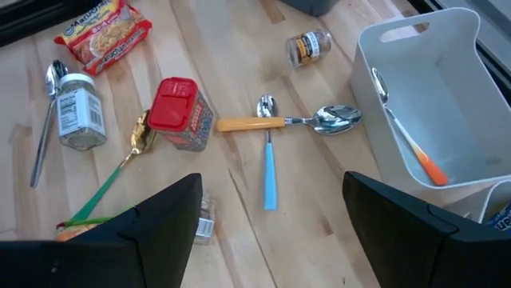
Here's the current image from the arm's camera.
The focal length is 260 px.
To reach the red-capped spice jar at (180, 114), the yellow-handled spoon at (279, 122) would have to move horizontally in the image, toward the left.
In the image, the orange handle at (419, 153) is, relative to the blue-handled spoon at (268, 163), on the right.
The answer for where the red-capped spice jar at (180, 114) is vertically in the image relative to the blue-handled spoon at (268, 163) is up.
